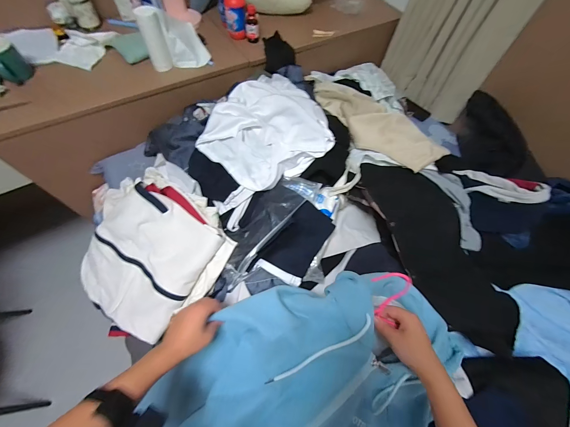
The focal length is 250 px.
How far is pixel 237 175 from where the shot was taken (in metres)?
0.65

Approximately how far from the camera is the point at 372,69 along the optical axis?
1118 millimetres

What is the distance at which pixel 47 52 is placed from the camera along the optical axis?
0.84 metres

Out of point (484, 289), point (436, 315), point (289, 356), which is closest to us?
point (289, 356)

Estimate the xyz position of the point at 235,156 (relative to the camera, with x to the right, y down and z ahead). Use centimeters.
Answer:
(-13.5, -15.4, 67.1)

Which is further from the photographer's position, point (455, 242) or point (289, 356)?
point (455, 242)

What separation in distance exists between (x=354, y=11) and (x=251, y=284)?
1.19 meters

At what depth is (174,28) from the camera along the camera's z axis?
2.643ft

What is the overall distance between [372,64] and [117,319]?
136.1cm

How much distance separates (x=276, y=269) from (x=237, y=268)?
9.1 cm

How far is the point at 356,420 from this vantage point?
0.47m

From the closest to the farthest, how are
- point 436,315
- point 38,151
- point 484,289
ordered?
point 436,315, point 484,289, point 38,151

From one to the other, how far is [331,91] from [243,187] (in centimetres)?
51.2

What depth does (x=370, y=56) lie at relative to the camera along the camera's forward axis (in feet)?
3.75

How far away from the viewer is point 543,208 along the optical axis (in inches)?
31.38

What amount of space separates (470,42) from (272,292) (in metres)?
1.16

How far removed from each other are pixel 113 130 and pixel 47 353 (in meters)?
1.17

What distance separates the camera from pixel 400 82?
118.7 cm

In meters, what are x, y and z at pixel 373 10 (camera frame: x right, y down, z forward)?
(0.378, -0.870, 1.060)

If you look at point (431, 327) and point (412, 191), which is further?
point (412, 191)

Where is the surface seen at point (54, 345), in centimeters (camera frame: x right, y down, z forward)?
(-117.0, 66.9, 125.9)

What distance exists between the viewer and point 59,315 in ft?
4.23
